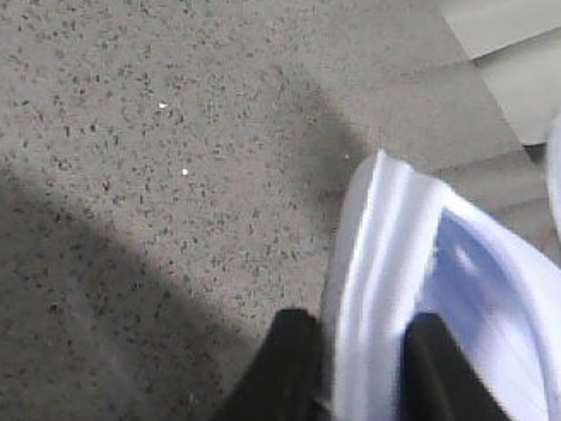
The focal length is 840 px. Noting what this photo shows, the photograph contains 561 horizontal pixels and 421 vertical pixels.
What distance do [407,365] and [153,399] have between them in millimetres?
220

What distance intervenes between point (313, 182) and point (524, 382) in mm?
302

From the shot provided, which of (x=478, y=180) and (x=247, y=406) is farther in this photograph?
(x=478, y=180)

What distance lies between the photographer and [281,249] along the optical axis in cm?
40.8

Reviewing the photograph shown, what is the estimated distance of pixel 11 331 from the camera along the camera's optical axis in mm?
258

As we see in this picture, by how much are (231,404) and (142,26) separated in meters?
0.275

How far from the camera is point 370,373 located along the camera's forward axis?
0.345 feet

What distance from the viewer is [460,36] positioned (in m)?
0.798

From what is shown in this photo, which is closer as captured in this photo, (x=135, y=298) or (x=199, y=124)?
(x=135, y=298)

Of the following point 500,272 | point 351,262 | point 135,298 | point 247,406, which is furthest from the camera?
point 135,298

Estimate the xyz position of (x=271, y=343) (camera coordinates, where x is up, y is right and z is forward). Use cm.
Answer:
(-1.6, -0.1, 10.2)

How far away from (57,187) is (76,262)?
25 millimetres

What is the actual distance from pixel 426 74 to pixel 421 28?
0.043 m

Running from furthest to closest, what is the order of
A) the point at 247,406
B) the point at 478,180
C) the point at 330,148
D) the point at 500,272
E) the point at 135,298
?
1. the point at 478,180
2. the point at 330,148
3. the point at 135,298
4. the point at 500,272
5. the point at 247,406

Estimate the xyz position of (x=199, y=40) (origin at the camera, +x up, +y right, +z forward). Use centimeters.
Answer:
(7.6, -3.6, 37.8)

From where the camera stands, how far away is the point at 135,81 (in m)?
0.333

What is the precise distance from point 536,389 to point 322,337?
6.6 cm

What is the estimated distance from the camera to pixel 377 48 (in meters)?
0.580

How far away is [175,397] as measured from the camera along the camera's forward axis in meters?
0.318

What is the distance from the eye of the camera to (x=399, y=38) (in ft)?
2.062

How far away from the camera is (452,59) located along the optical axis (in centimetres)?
74.9

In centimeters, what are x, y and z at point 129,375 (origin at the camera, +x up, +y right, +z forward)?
(-5.5, -5.1, 29.9)

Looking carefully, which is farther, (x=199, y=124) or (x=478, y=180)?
(x=478, y=180)
